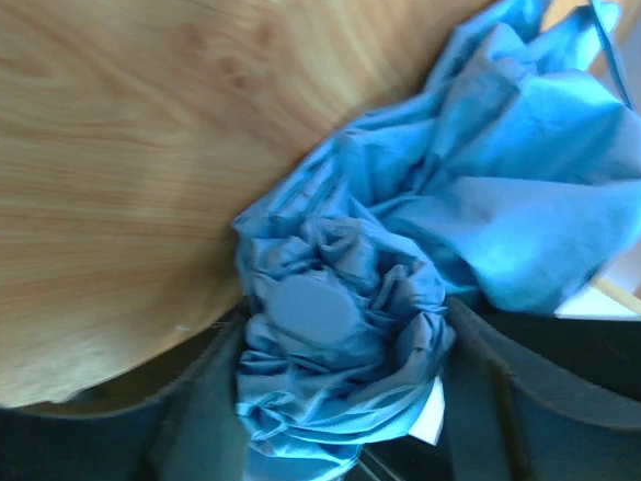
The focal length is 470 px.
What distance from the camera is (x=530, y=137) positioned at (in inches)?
6.16

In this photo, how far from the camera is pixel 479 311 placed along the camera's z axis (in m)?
0.160

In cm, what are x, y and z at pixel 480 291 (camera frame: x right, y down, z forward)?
(5.4, 1.7, 15.5)

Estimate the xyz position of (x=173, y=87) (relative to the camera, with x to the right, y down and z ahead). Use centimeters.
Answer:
(-2.8, -2.9, 9.2)

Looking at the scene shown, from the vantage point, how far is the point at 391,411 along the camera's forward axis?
0.112 meters

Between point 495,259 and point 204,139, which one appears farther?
point 495,259

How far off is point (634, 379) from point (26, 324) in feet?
0.480

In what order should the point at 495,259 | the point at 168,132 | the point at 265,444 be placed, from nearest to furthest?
the point at 168,132 < the point at 265,444 < the point at 495,259

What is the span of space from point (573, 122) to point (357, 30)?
0.081 metres

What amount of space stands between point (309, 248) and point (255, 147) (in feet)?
0.095

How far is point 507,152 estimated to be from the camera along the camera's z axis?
158 mm

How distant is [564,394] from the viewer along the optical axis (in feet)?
0.239

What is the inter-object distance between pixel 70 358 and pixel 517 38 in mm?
185

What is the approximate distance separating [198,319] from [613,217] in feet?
0.435

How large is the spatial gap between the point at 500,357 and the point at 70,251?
3.42 inches

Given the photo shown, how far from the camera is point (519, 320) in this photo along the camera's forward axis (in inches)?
5.96

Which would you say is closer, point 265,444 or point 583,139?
point 265,444

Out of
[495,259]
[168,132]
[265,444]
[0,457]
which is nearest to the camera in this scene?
[0,457]

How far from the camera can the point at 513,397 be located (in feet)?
0.248

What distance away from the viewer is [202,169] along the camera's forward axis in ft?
0.363

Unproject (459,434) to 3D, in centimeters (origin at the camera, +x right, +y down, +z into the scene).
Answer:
(3.4, 4.7, 11.2)

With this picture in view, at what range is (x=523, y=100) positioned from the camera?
15.1 cm
